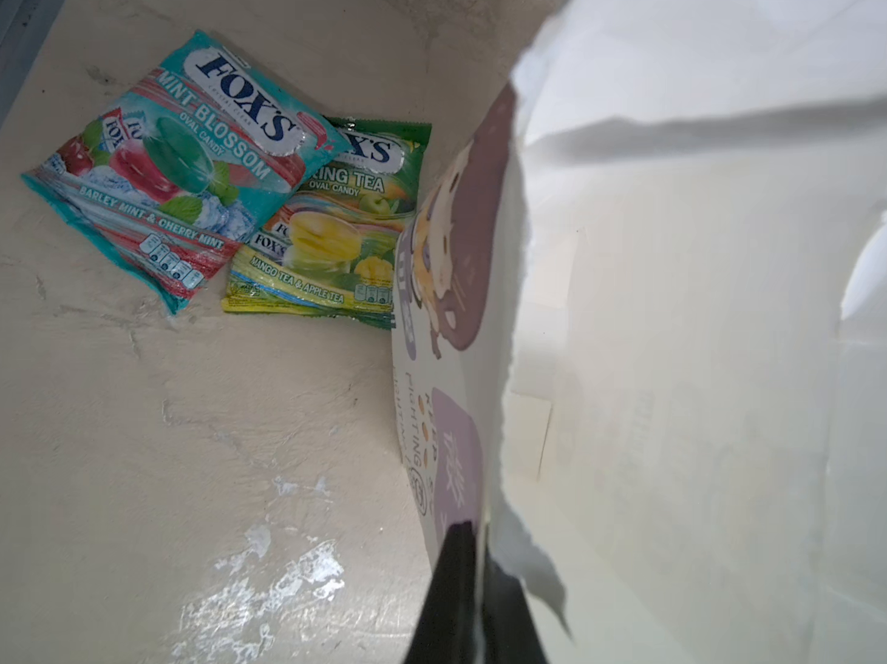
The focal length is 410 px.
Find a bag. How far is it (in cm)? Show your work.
Pixel: (171, 177)
Opposite edges: (96, 246), (271, 81)
Span in pixels = √((271 - 96)² + (246 - 81)²) = 241 px
Actual span ≈ 15.5 cm
Distance = focal length · actual span / span in pixels = 410 · 15.5 / 241 = 26.4 cm
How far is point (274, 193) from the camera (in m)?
0.28
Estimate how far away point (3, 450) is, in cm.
24.5
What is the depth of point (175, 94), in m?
0.27
